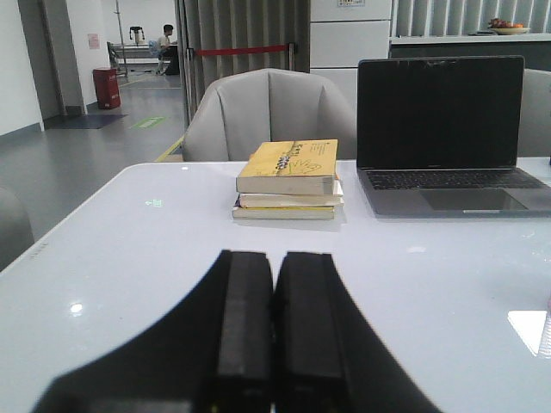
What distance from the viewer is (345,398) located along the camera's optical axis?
67 mm

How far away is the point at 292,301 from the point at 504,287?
444 mm

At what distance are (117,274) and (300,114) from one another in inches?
30.20

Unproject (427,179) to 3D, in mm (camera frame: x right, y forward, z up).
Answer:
(268, 752, 14)

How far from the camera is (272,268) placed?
1.648ft

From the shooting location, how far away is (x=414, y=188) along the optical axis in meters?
0.709

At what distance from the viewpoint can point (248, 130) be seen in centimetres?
115.7

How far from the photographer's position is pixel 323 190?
2.012ft

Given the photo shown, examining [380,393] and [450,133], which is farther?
[450,133]

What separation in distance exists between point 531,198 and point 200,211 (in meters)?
0.514

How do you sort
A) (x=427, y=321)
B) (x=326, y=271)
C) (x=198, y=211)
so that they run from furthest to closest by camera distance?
(x=198, y=211) → (x=427, y=321) → (x=326, y=271)

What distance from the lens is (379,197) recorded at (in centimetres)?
67.7

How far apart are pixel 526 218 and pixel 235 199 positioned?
43.9cm

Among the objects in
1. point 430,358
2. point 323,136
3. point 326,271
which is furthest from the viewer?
point 323,136

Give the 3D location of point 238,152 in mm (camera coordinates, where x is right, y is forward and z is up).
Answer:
(-104, 1149, 95)

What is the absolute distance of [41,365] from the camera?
14.31 inches

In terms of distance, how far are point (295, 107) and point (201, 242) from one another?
0.679 m

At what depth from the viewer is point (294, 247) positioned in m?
0.549

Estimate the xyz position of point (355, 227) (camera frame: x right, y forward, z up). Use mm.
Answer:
(112, 598, -57)

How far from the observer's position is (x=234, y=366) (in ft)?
0.242

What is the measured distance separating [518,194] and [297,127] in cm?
61.0

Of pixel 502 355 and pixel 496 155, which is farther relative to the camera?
pixel 496 155

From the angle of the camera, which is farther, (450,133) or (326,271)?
(450,133)
